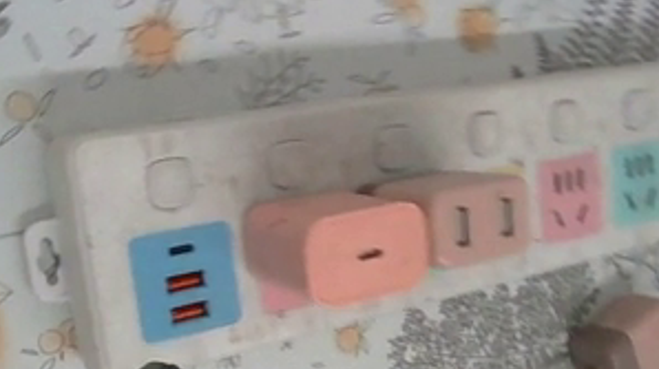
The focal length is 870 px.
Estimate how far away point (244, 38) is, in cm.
30.5
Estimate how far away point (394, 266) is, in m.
0.26
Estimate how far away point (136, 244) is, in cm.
26.4
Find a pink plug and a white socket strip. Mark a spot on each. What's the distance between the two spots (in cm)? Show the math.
Pink plug: at (346, 250), depth ≈ 25.2 cm
White socket strip: at (635, 135), depth ≈ 36.7 cm
Difference in the image plane ≈ 13.8 cm
Depth difference = 36.7 - 25.2 = 11.5 cm
Total distance = sqrt(difference in the image plane^2 + depth difference^2) = sqrt(13.8^2 + 11.5^2) = 18.0 cm
